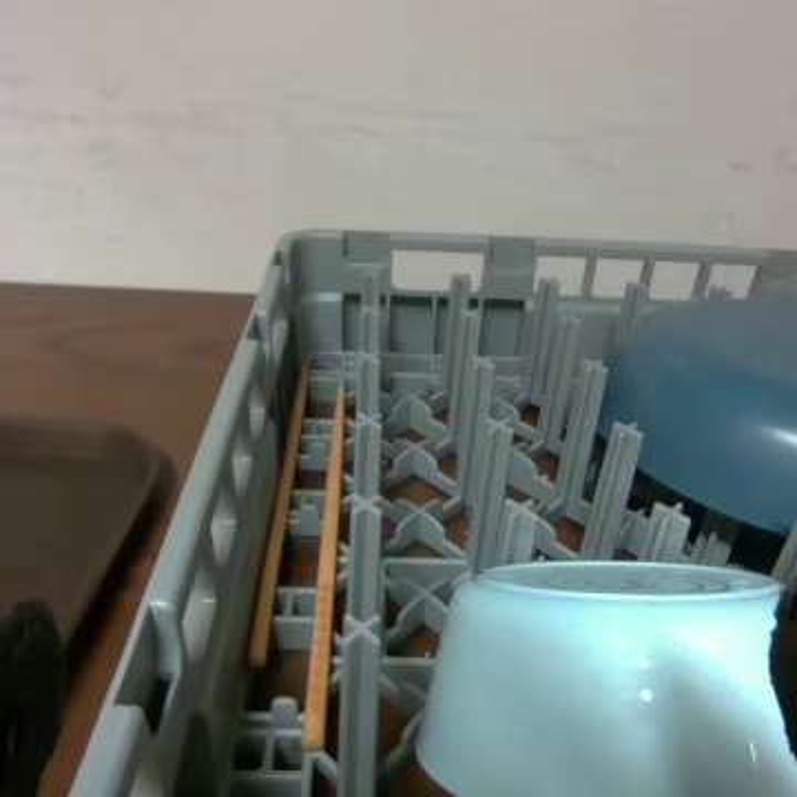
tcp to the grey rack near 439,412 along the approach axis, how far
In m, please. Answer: about 0.336 metres
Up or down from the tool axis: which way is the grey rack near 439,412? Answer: down
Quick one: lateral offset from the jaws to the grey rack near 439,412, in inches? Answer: 0.9 inches right
